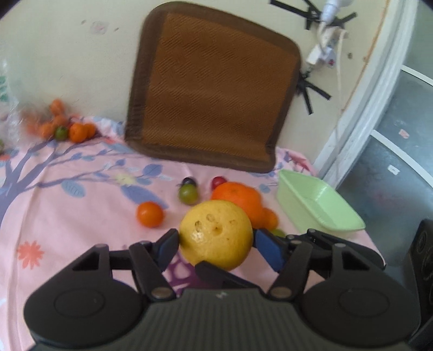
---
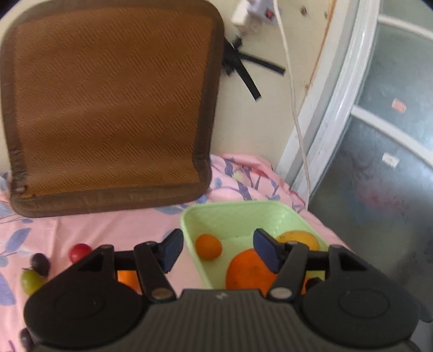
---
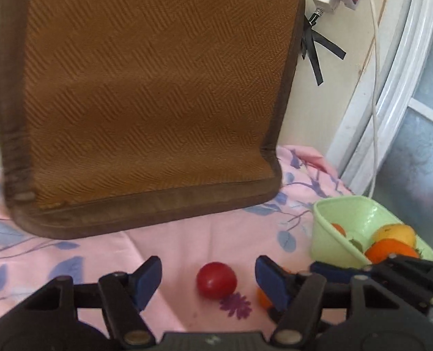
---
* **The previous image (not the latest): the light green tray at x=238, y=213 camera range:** 264 millimetres
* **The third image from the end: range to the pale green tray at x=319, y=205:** 429 millimetres
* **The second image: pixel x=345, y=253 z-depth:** 79 millimetres
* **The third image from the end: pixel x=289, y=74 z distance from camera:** 416 millimetres
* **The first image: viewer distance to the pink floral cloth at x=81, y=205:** 191 millimetres
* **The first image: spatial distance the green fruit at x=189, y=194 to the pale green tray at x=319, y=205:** 320 millimetres
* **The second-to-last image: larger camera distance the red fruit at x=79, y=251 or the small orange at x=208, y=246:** the small orange
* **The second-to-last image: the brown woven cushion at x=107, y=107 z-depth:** 248 millimetres
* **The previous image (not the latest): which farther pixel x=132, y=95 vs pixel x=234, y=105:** pixel x=234, y=105
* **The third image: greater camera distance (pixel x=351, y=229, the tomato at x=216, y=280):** pixel x=351, y=229
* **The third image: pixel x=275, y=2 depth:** 264 millimetres
